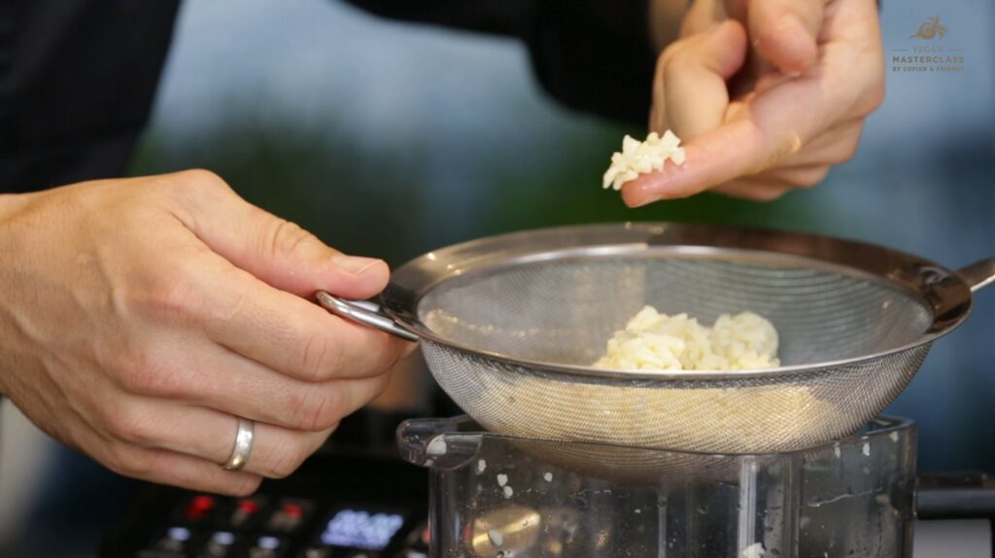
Q1. Compute the real length of the sieve metal rim at (688,239).
A: 94 mm
B: 417 mm
C: 198 mm
A1. C

Q2. The clear glass pitcher at (661,497) or the sieve metal rim at (688,239), which one's closer?
A: the clear glass pitcher
B: the sieve metal rim
A2. A

Q3. The clear glass pitcher at (661,497) is how far from the sieve metal rim at (688,239)?
A: 98 mm
B: 163 mm
C: 59 mm
A3. B

